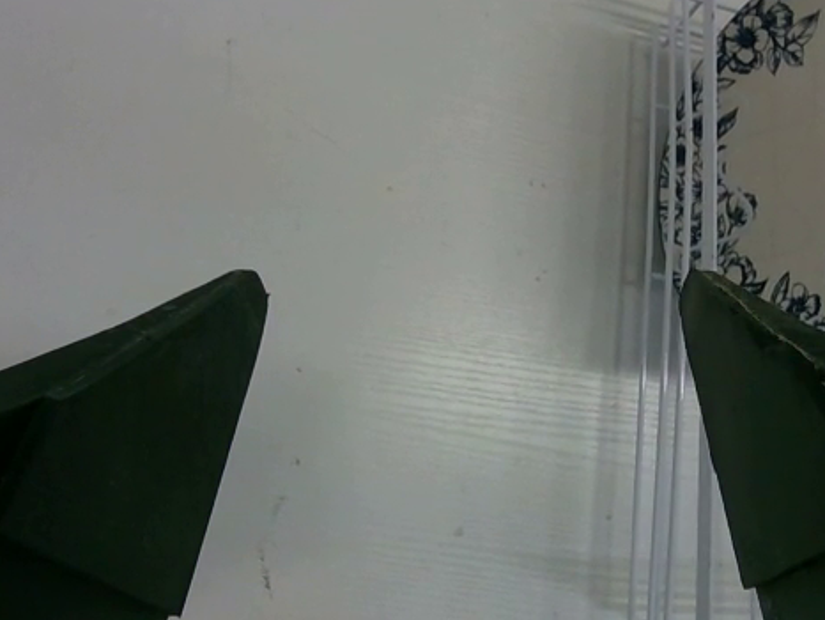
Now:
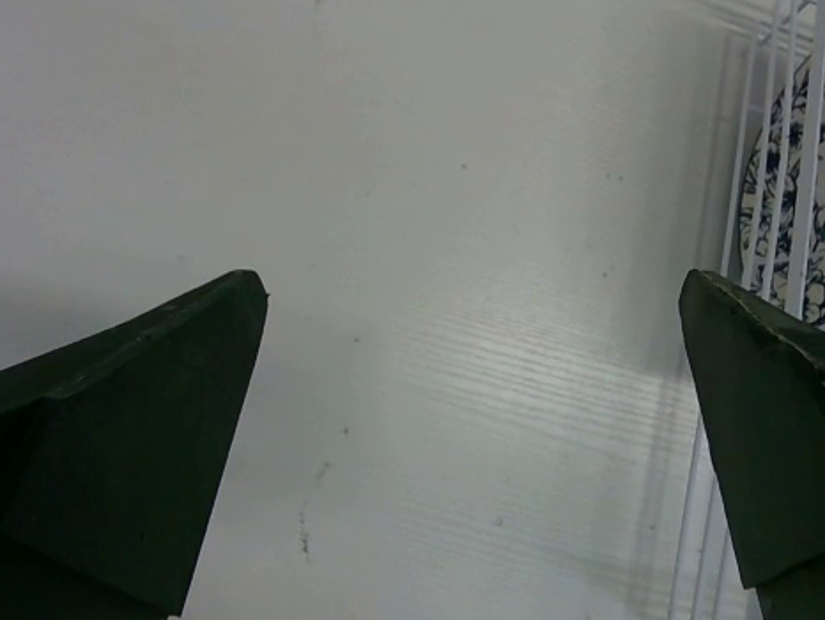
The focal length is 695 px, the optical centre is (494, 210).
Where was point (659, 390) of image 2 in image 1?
[601, 384]
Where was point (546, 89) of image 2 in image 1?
[462, 106]
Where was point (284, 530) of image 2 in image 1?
[244, 569]
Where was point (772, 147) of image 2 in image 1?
[682, 142]
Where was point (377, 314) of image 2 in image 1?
[318, 342]
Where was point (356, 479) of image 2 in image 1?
[312, 508]
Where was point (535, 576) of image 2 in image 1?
[500, 580]
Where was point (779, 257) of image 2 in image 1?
[697, 245]
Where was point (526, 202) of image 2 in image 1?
[454, 218]
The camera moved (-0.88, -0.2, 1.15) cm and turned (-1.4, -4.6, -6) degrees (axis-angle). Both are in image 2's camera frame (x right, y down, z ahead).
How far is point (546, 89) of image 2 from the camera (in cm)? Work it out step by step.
Same point in image 1: (462, 106)
Lens distortion: small
With the camera's turn undone = (462, 106) rotated by (1.4, 4.6, 6) degrees = (530, 89)
Shift in x = 530 - 546 = -16 px
Pixels from centre = 530 - 494 = 36 px
Depth = (focal length * move right - pixels from centre * move ahead) / shift = (695 * (-0.88) - 36 * 1.15) / (-16) = (-611.6 - 41.4) / (-16) = -653 / (-16) = 40.8 cm
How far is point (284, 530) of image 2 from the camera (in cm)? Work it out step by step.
Same point in image 1: (244, 569)
Lens distortion: small
With the camera's turn undone = (244, 569) rotated by (1.4, 4.6, 6) degrees = (274, 515)
Shift in y = 515 - 530 = -15 px
Pixels from centre = 515 - 210 = 305 px
Depth = (focal length * move down - pixels from centre * move ahead) / shift = (695 * (-0.2) - 305 * 1.15) / (-15) = (-139 - 350.75) / (-15) = -489.75 / (-15) = 32.6 cm
